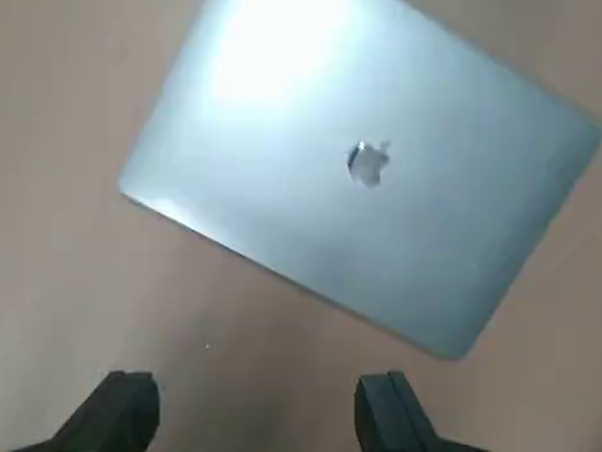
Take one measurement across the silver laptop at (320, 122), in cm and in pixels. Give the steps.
Real size ≈ 30.3 cm
Edge pixels: (182, 51), (541, 235)
Apparent size = √((541 − 182)² + (235 − 51)²) = 403 px
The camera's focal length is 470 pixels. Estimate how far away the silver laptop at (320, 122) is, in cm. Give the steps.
Distance = focal length × real size ÷ apparent size = 470 × 30.3 ÷ 403 = 35.3 cm
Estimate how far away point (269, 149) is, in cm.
34.1
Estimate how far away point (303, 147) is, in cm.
34.2
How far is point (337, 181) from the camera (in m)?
0.35
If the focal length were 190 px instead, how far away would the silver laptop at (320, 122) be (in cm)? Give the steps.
Distance = focal length × real size ÷ apparent size = 190 × 30.3 ÷ 403 = 14.3 cm
